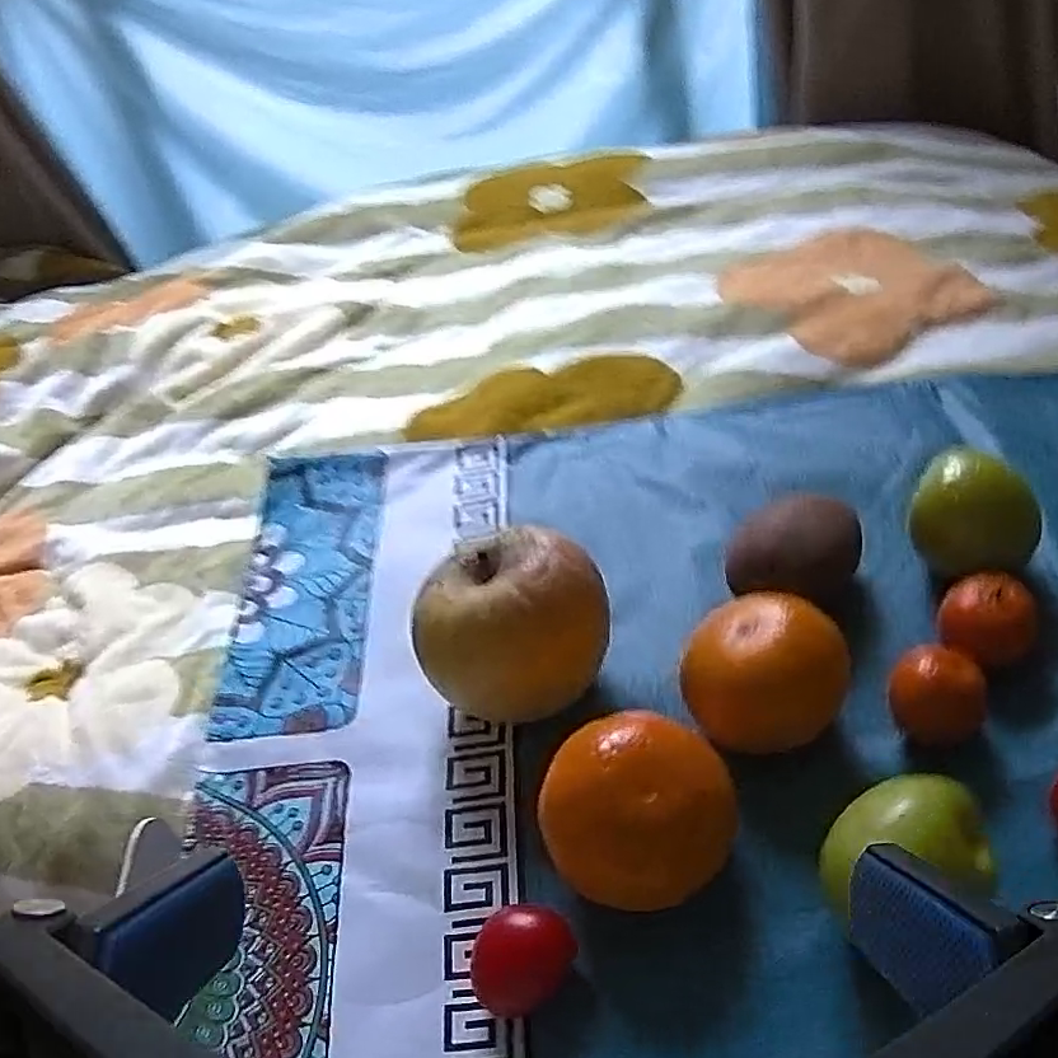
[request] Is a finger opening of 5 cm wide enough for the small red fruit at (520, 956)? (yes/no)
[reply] Yes
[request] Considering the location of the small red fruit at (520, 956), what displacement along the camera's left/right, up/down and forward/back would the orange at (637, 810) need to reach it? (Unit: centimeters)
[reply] left 3.5, then down 4.5, then back 0.1
